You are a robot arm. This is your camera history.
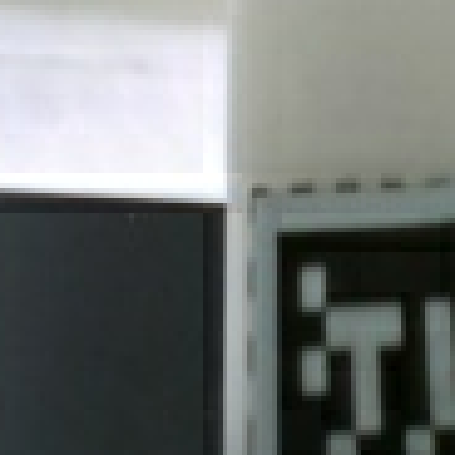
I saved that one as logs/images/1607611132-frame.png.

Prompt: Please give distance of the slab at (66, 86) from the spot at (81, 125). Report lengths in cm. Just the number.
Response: 0.5

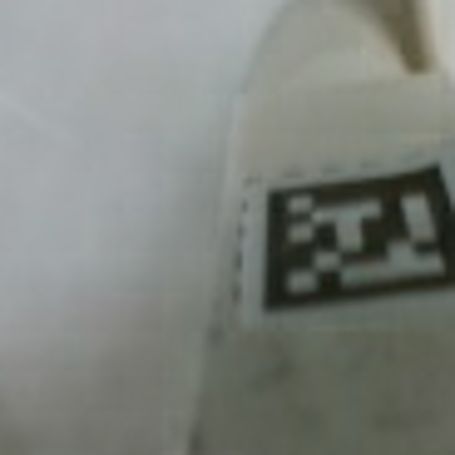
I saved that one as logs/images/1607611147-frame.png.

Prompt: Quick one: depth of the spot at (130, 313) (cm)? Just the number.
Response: 15.3

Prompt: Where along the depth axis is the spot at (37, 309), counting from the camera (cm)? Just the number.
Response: 15.4

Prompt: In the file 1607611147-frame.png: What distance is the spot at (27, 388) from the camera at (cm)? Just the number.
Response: 15.7

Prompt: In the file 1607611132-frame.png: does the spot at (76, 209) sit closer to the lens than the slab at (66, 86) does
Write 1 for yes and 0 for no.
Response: 0

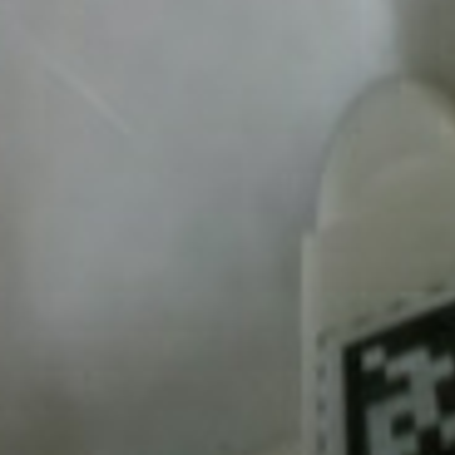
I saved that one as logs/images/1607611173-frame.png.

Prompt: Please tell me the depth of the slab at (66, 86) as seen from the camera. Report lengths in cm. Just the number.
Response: 14.7

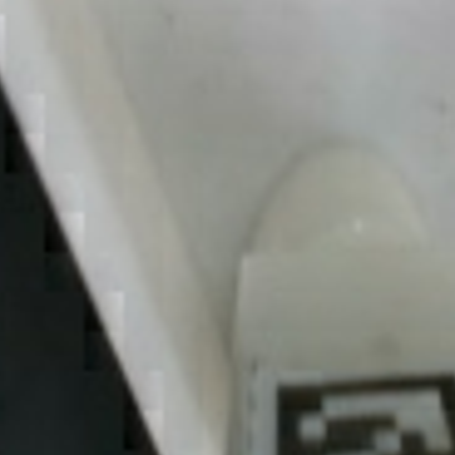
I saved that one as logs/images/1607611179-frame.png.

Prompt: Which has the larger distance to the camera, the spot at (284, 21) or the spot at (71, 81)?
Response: spot at (284, 21)

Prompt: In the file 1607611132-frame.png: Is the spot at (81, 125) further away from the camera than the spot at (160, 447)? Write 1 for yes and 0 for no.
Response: 0

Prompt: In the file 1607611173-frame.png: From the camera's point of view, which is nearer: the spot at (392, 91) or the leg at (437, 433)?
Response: leg at (437, 433)

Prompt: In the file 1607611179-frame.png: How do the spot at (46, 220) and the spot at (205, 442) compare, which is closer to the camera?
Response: spot at (205, 442)

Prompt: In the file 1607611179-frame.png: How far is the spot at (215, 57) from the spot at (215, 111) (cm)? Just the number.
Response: 0.5

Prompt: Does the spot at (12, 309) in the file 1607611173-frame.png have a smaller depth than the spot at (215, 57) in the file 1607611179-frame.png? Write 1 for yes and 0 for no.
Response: 0

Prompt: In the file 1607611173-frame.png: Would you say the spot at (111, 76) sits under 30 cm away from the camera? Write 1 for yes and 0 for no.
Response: 1

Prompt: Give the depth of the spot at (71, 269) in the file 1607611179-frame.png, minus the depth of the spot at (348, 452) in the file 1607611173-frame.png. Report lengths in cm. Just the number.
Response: 5.3

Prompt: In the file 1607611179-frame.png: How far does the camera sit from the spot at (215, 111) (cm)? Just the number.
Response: 13.0

